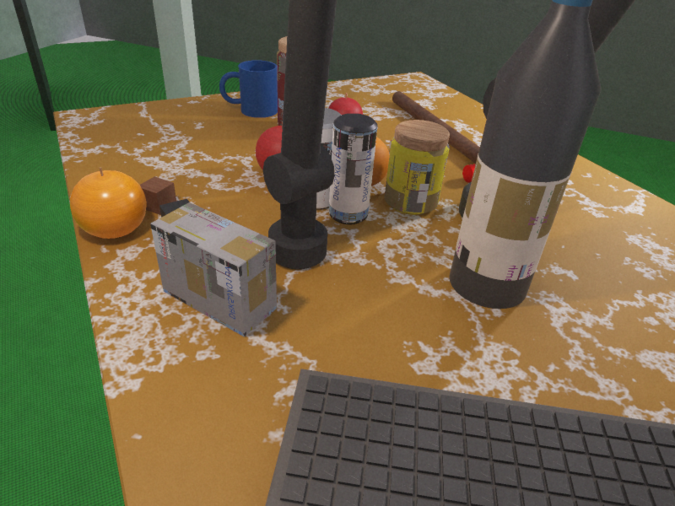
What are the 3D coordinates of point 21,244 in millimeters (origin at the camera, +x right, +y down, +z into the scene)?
(-1286, -36, 2080)

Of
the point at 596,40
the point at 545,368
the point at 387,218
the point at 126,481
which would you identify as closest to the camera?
the point at 126,481

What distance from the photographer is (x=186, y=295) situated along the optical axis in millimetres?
522

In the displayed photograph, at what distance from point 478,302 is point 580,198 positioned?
0.325 meters

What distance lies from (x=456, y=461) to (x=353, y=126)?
1.231 ft

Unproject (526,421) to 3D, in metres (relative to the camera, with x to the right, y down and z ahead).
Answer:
(0.155, 0.138, 0.418)

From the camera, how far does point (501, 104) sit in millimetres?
448

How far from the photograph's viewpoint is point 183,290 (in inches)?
20.49

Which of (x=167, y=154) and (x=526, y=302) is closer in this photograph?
(x=526, y=302)

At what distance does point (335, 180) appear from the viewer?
63.9cm

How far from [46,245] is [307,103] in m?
1.979

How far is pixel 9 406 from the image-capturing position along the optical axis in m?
1.467

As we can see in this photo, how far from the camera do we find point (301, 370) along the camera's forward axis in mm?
453

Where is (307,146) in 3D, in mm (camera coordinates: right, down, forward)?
(-30, -106, 508)

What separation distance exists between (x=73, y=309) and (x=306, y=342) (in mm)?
1579

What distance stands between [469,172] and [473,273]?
0.279 m

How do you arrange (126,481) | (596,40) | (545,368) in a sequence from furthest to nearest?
(596,40)
(545,368)
(126,481)

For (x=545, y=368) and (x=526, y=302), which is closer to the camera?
(x=545, y=368)

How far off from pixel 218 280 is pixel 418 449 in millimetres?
229

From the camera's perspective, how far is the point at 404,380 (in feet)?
1.531

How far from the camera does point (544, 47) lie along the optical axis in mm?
416

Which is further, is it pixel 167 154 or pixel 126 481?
pixel 167 154

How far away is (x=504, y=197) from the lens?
48.0 cm
